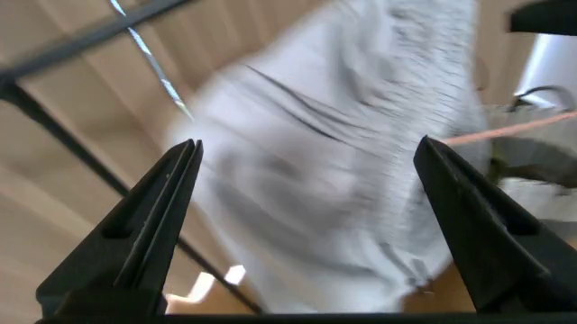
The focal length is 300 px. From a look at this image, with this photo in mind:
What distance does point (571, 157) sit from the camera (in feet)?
2.744

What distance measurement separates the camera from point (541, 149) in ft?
2.884

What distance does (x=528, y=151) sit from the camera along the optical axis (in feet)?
2.959

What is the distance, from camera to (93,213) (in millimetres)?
800

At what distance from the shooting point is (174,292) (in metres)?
1.141

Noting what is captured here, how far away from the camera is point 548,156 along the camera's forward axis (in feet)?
2.862
